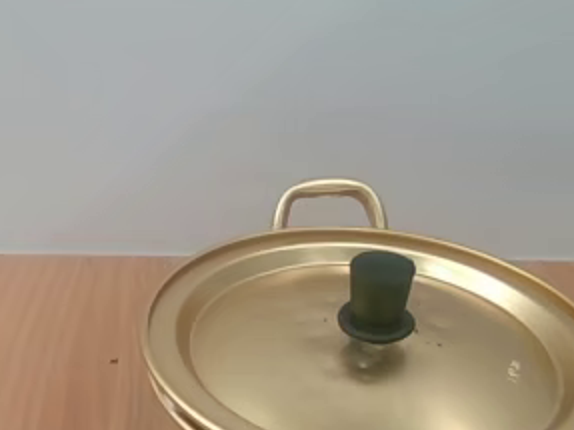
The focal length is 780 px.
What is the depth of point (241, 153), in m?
0.467
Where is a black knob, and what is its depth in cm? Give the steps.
Pixel: (377, 317)
Endpoints: (377, 251), (377, 343)
Apparent span = 343 - 251 = 92 px
Physical span ≈ 3.5 cm
Depth = focal length · physical span / apparent span = 780 · 3.5 / 92 = 29.7 cm
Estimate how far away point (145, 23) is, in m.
0.426
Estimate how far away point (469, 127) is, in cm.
45.8
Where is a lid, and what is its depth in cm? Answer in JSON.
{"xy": [287, 347], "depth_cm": 28.1}
